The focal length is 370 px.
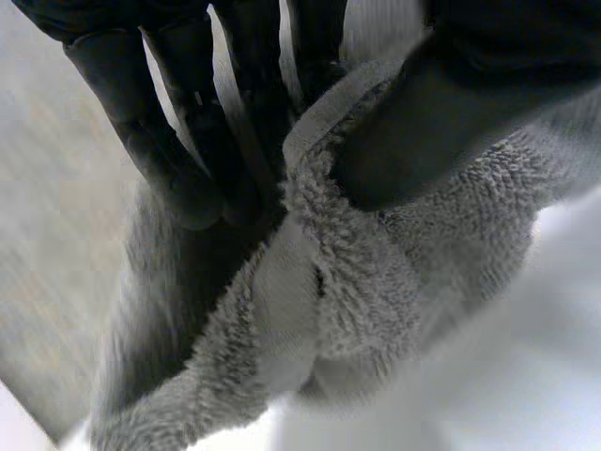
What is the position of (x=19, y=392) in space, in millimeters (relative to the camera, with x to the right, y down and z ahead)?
(-440, 255, 571)

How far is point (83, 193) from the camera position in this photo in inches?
22.58

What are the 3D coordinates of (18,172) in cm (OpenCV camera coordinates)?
(-42.7, -8.5, 55.0)

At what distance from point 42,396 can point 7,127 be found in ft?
1.381

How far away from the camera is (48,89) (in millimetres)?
552

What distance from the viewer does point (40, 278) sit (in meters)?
0.568

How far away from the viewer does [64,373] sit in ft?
1.923

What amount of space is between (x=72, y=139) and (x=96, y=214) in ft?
0.394

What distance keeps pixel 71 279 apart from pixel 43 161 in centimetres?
18.7

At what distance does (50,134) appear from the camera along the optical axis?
1.827 feet

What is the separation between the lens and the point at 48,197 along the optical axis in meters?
0.563

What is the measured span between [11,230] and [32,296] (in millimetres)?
105

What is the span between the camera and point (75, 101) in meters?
0.562

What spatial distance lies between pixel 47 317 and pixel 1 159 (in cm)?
24.9

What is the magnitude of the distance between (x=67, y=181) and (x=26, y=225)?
3.47 inches

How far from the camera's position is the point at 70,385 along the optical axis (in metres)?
0.590

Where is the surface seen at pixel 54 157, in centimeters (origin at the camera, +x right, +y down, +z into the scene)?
(-37.8, -10.9, 56.1)

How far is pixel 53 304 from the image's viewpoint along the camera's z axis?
0.575m
